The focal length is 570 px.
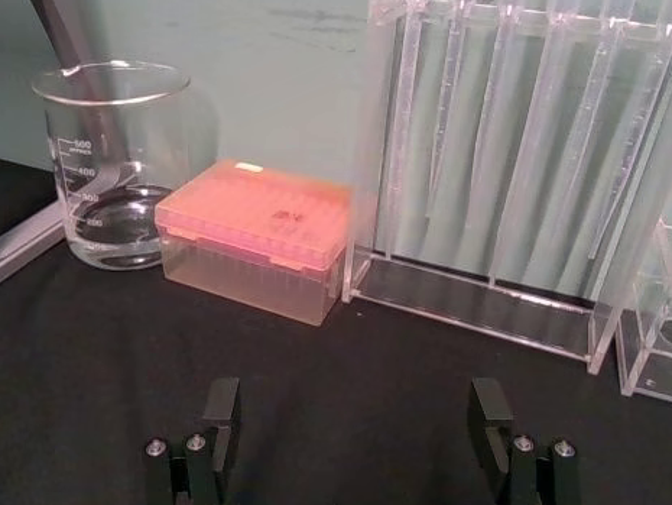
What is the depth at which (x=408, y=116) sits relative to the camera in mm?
355

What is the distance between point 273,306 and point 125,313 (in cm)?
8.9

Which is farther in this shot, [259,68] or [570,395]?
[259,68]

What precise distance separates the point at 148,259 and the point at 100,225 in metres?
0.04

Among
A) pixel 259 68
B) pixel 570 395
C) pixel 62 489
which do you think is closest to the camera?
pixel 62 489

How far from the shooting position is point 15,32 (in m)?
0.43

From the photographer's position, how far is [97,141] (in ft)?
1.06

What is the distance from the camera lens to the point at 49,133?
0.33m

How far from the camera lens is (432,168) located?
1.212 feet

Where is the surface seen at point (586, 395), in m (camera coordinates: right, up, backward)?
(0.134, -0.077, -0.311)

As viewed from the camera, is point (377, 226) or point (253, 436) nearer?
point (253, 436)

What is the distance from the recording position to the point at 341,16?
1.124ft

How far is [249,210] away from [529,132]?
0.17m

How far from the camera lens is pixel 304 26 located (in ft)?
1.16

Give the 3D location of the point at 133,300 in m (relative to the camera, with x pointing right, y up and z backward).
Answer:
(-0.125, -0.029, -0.352)

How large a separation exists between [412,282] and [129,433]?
19.9 centimetres

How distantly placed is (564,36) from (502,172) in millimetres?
94

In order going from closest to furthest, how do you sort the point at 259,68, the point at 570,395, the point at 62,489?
the point at 62,489
the point at 570,395
the point at 259,68

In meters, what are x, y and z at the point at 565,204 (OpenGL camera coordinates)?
(0.141, 0.030, -0.350)

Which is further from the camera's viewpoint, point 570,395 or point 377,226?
point 377,226

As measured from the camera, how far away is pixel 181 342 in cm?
32.4

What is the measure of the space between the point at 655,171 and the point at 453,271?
0.14m

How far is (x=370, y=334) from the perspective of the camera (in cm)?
34.2
